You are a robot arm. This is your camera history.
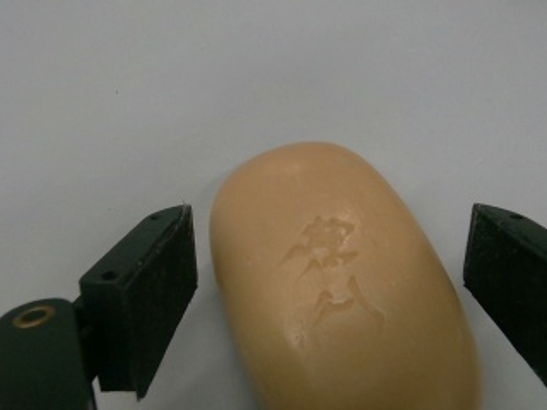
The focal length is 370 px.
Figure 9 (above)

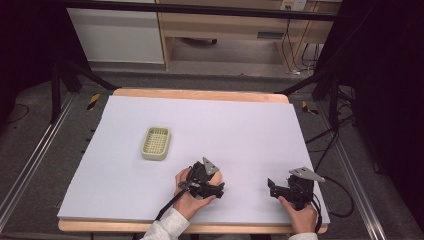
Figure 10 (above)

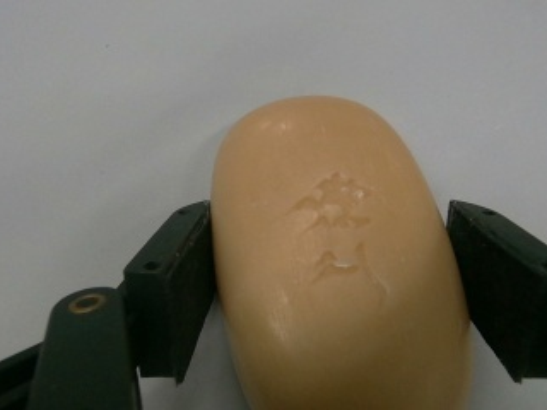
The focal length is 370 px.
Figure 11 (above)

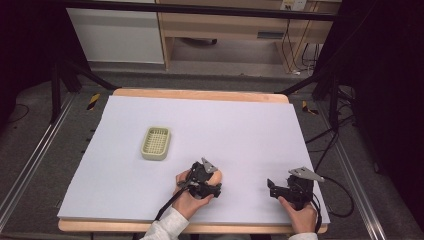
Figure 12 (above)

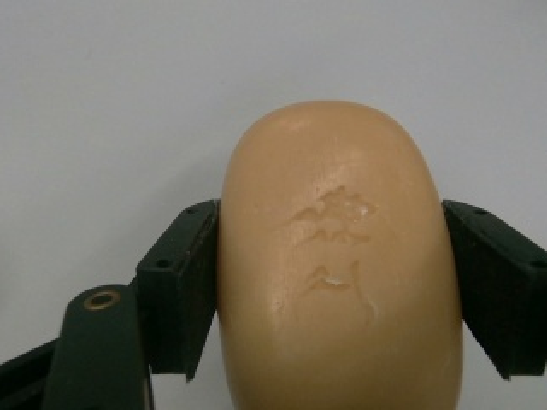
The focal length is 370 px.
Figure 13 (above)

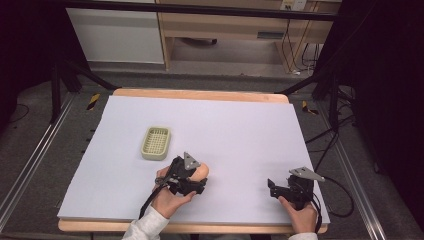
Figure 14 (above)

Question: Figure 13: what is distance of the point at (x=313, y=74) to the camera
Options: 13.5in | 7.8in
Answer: 7.8in

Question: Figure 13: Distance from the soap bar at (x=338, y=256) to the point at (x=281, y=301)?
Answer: 0.6in

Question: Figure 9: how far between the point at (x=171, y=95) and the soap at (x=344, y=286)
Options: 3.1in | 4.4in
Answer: 4.4in

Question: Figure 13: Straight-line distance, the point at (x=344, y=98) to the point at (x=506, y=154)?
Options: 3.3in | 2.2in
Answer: 3.3in

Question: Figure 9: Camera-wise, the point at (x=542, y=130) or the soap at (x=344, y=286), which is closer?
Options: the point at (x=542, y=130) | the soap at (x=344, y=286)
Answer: the soap at (x=344, y=286)

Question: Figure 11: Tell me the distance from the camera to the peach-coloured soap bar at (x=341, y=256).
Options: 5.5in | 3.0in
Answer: 3.0in

